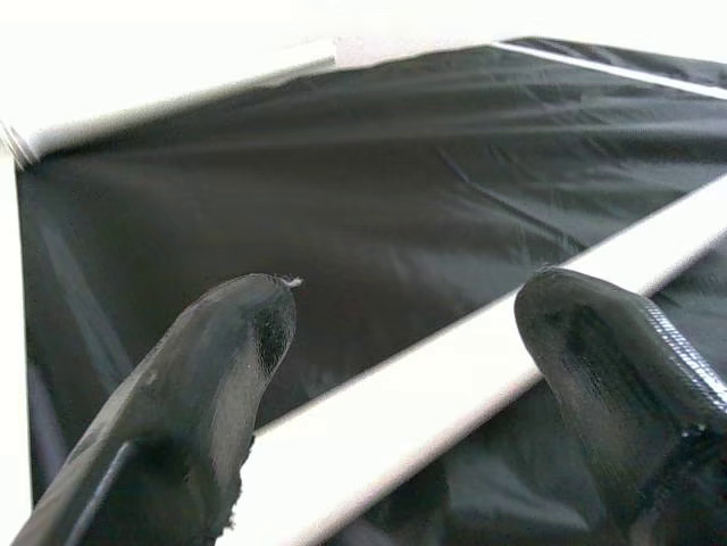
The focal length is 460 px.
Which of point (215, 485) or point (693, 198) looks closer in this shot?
point (215, 485)

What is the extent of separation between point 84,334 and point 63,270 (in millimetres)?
76

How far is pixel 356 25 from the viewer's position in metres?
0.720

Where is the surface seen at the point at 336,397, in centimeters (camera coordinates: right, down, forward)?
(-1.3, 5.7, 21.2)

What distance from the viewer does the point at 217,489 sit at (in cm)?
6.5

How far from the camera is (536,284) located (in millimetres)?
94

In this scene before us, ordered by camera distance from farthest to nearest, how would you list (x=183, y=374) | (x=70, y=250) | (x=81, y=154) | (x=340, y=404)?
1. (x=81, y=154)
2. (x=70, y=250)
3. (x=340, y=404)
4. (x=183, y=374)

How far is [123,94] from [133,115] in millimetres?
104

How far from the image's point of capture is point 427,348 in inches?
9.18

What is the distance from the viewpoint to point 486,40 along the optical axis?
85.0 cm

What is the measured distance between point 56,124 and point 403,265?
40.3 cm

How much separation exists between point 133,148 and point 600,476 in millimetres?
511

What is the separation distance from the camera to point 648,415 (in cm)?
6.3

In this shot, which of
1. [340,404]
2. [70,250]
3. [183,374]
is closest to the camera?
[183,374]

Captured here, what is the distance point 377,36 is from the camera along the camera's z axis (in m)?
0.743

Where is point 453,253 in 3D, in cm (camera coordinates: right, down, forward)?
(5.9, -1.3, 31.0)

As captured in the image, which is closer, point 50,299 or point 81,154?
point 50,299

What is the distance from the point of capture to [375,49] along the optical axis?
0.748 meters

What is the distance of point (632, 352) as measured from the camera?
0.066m

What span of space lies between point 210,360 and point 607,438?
2.42 inches

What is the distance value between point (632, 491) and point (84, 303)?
285 millimetres

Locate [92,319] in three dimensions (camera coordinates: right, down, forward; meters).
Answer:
(-0.152, 0.026, 0.256)

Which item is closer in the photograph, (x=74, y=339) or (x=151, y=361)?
(x=151, y=361)
